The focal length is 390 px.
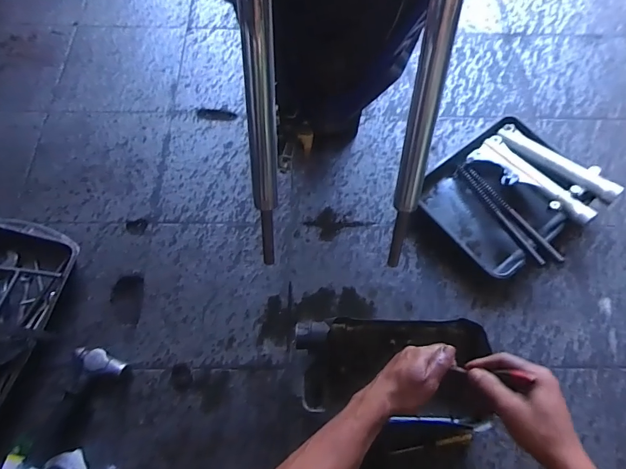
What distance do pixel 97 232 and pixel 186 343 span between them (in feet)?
1.03

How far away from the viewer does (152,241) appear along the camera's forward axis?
81.7 centimetres

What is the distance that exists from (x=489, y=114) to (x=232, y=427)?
2.986 feet

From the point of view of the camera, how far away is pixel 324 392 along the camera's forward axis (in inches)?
25.94

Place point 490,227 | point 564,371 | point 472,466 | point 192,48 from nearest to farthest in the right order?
1. point 472,466
2. point 564,371
3. point 490,227
4. point 192,48

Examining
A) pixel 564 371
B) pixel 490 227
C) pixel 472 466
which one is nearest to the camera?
pixel 472 466

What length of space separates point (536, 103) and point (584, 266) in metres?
0.43

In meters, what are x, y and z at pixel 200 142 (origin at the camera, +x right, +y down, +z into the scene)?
(-0.264, -0.214, 0.915)

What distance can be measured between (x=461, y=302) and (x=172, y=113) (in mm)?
789

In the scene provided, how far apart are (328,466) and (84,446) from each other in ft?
1.55

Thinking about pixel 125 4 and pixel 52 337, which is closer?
pixel 52 337

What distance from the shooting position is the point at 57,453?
2.118 feet

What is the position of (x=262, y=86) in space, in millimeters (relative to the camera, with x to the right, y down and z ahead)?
(-42, -123, 325)

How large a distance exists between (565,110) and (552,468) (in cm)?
89.7

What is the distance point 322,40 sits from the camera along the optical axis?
1.855 ft

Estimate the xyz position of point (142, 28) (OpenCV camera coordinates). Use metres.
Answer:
(-0.459, -0.555, 1.052)

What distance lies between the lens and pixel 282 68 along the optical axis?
584mm

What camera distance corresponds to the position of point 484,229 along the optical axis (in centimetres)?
85.4

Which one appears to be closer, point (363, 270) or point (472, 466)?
point (472, 466)

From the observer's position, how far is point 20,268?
2.570 feet

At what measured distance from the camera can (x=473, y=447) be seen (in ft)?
2.21

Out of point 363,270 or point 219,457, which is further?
point 363,270

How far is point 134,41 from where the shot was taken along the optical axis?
1033mm
